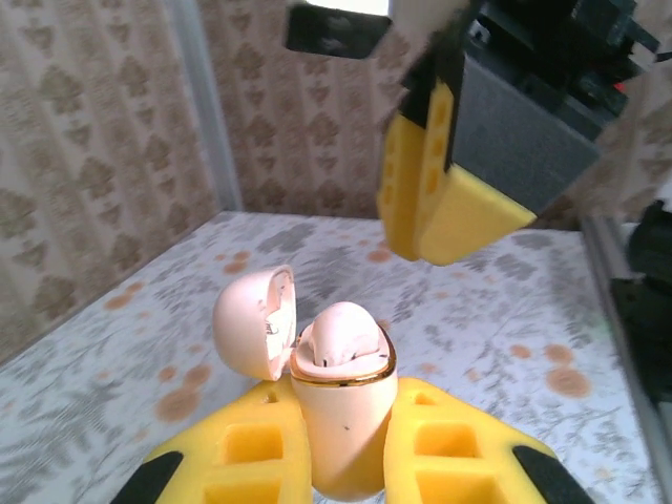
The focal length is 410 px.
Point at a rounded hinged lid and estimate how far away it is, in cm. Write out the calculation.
Pixel: (255, 319)
Opposite edges: (254, 272), (254, 377)
Span in pixels = 377 − 272 = 105 px
Real span ≈ 2.1 cm
Depth = focal length × real span ÷ span in pixels = 410 × 2.1 ÷ 105 = 8.2 cm
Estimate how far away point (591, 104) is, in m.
0.14
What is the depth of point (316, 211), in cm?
90.3
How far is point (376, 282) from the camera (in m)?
0.60
